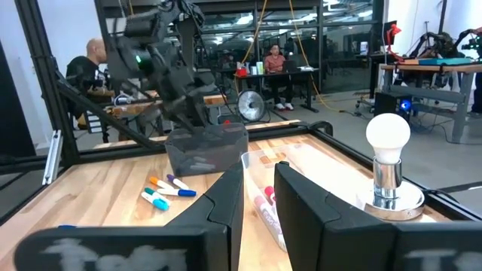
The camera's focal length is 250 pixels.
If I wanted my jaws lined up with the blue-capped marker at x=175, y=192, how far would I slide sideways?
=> My estimate is 14.2 cm to the left.
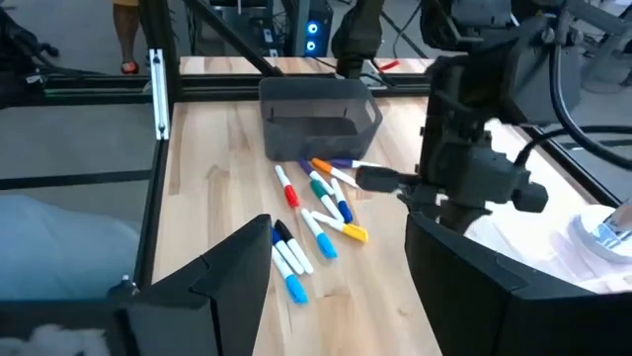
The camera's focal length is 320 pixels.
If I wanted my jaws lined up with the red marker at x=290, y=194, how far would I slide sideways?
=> My estimate is 4.7 cm to the left.
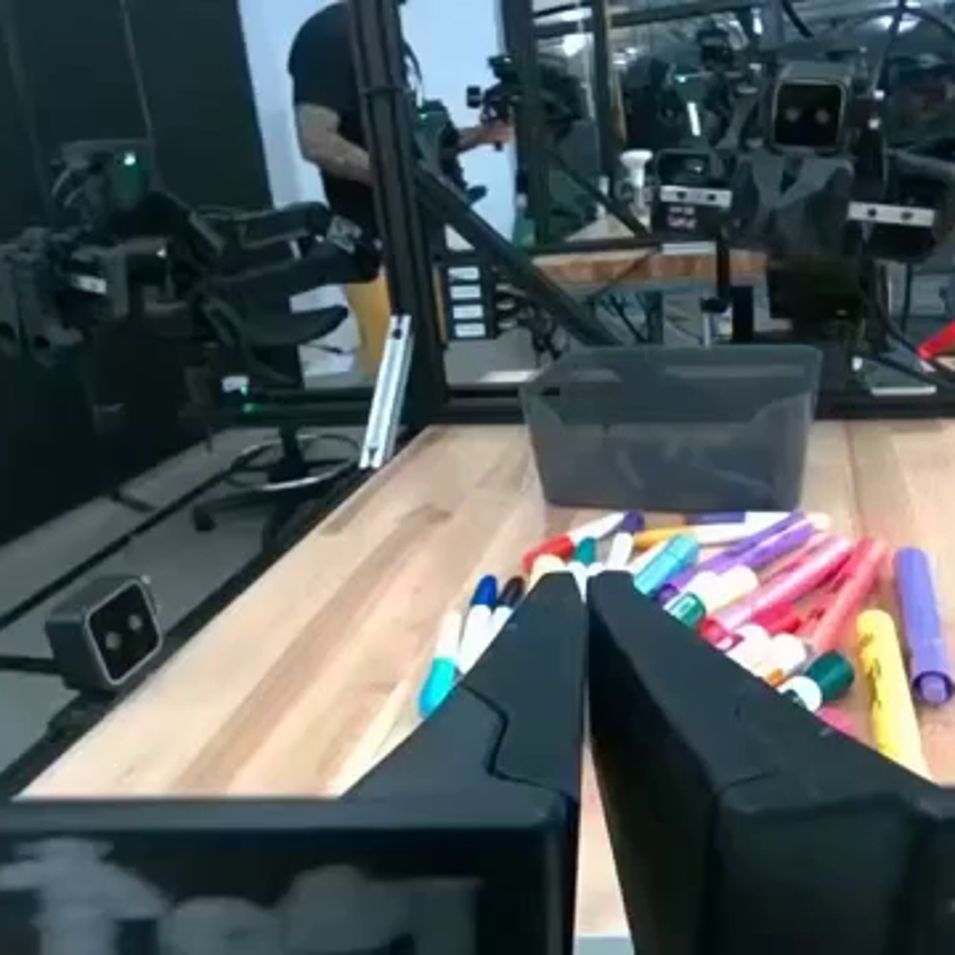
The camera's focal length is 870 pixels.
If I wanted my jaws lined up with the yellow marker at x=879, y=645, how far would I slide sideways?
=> My estimate is 15.6 cm to the right.
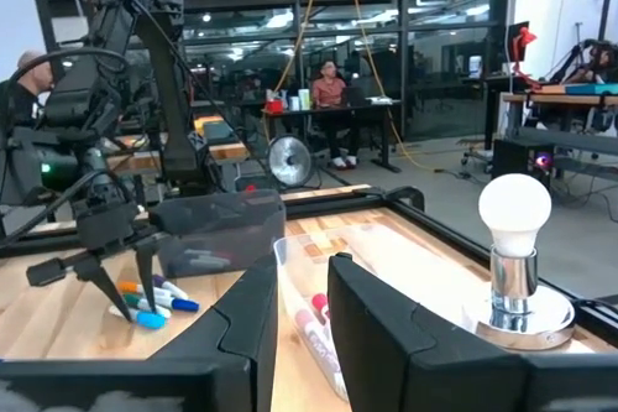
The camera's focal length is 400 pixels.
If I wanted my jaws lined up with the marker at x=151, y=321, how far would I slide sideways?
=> My estimate is 14.8 cm to the left.
